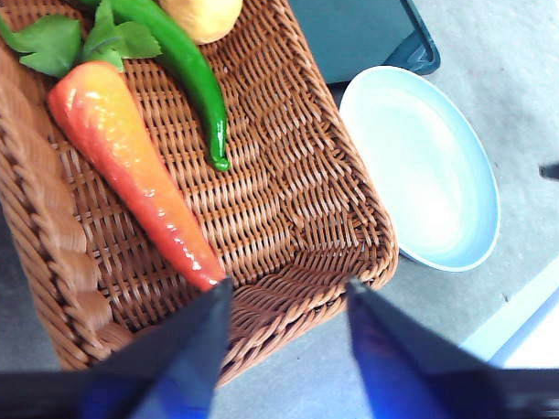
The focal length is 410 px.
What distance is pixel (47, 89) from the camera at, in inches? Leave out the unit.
9.3

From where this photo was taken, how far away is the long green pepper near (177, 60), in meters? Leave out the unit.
0.263

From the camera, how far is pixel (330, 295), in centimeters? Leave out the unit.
22.7

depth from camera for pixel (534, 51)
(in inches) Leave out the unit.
25.9

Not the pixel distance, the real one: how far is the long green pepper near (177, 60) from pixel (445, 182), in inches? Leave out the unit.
11.1

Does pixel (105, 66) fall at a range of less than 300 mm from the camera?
Yes

